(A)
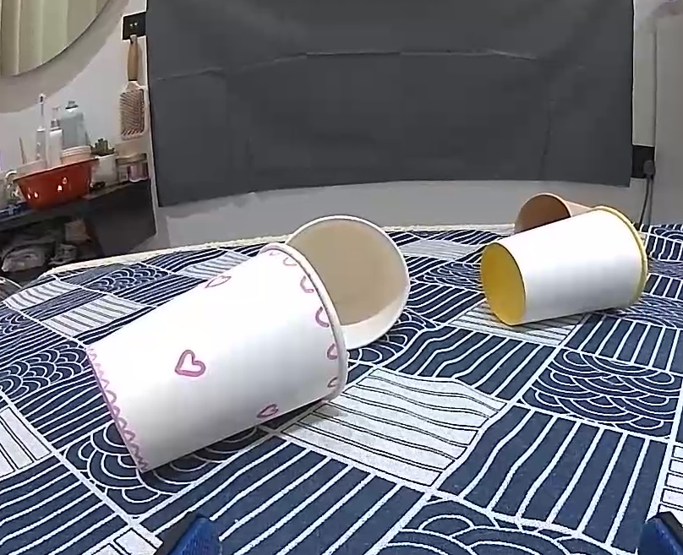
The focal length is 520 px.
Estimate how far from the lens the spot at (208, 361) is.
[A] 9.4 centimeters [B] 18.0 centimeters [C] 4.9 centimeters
[B] 18.0 centimeters
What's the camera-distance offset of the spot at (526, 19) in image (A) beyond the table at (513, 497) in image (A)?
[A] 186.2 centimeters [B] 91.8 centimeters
[B] 91.8 centimeters
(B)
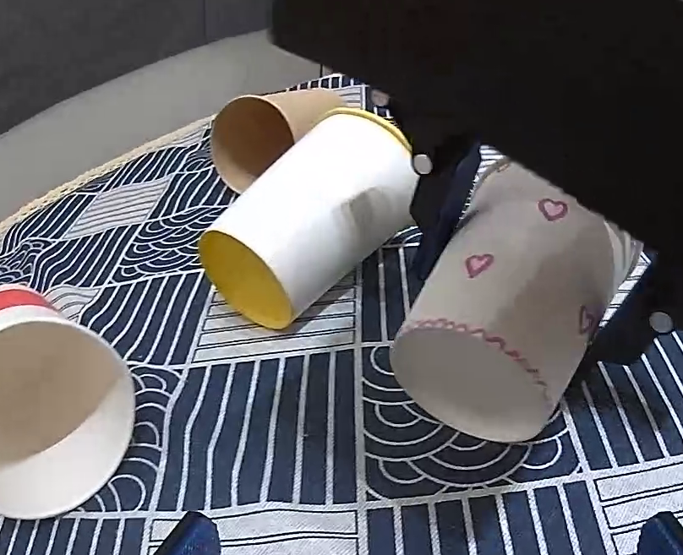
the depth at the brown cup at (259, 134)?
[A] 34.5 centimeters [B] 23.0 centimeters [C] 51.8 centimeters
[A] 34.5 centimeters
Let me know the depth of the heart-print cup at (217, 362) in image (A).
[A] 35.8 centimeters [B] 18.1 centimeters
[B] 18.1 centimeters
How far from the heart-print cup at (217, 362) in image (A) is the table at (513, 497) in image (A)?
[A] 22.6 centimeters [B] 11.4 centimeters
[B] 11.4 centimeters
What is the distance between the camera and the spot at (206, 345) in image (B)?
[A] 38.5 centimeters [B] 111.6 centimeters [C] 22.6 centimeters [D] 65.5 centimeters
[C] 22.6 centimeters
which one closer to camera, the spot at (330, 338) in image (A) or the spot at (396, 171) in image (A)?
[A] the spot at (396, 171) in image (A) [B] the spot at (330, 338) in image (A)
[B] the spot at (330, 338) in image (A)
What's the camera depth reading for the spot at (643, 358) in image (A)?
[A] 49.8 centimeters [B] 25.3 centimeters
[B] 25.3 centimeters
